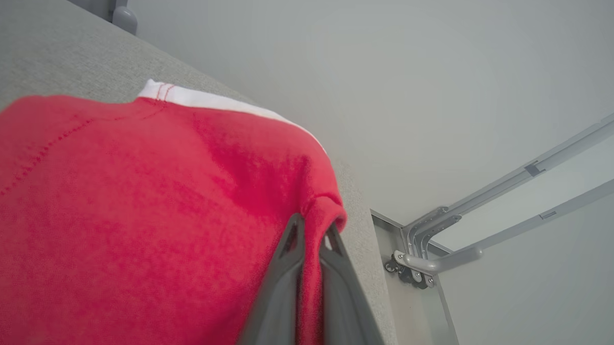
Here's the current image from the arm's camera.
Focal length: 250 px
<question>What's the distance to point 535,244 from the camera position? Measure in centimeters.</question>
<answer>64.6</answer>
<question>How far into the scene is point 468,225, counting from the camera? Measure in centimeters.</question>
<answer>79.4</answer>
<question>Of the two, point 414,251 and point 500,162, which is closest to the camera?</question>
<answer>point 500,162</answer>
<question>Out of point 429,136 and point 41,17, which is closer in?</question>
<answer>point 41,17</answer>
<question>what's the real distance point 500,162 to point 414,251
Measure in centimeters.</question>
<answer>37.9</answer>
